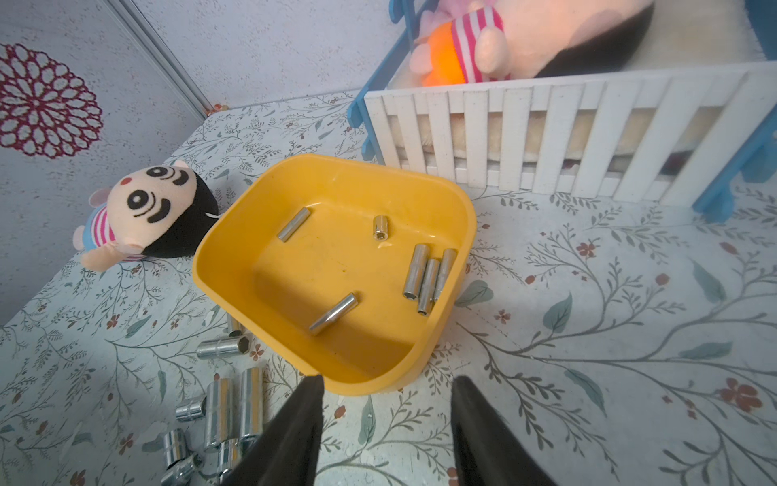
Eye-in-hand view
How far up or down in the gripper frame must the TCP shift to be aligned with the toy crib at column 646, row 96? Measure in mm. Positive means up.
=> 86
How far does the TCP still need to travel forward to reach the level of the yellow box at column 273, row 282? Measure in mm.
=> 183
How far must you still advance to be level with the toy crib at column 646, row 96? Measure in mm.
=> 134
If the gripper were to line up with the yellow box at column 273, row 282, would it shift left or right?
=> left
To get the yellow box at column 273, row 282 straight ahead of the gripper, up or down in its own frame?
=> down
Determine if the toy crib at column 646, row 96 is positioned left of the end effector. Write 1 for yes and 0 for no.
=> 0
